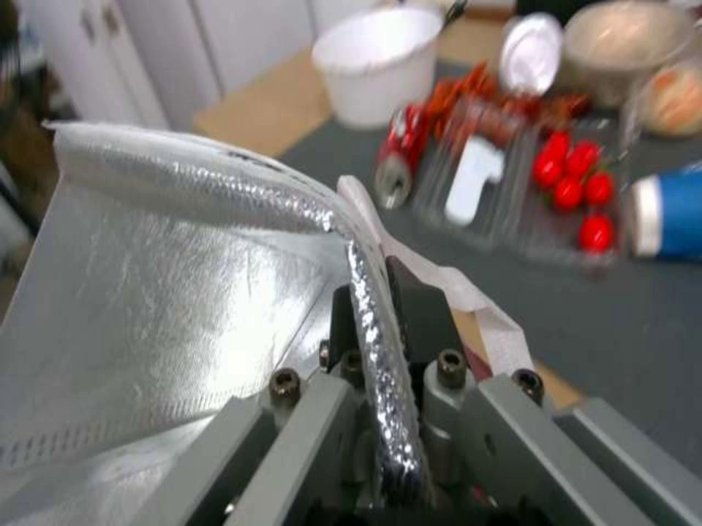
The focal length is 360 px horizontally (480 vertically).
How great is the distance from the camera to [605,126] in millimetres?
454

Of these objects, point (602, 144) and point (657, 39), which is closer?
point (602, 144)

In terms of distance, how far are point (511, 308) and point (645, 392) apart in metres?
0.110

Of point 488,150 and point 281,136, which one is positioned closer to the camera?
point 488,150

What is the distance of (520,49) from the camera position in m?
0.525

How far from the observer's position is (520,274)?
0.365m

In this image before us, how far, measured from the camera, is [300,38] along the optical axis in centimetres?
130.9

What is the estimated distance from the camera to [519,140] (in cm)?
46.4

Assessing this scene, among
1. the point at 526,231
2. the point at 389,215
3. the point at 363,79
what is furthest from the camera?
the point at 363,79

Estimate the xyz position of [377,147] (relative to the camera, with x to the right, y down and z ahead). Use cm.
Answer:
(4.1, -14.1, 56.7)

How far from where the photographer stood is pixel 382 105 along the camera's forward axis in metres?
0.574

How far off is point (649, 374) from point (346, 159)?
42.2 centimetres

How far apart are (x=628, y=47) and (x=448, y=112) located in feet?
0.934

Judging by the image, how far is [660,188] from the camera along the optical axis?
12.63 inches

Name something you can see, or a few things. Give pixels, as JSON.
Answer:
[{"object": "white strap", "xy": [469, 300]}, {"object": "bag", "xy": [183, 293]}]

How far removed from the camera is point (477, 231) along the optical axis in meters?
0.401

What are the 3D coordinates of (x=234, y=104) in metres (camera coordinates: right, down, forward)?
(-0.268, -0.275, 0.808)

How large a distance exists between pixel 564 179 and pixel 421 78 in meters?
0.263
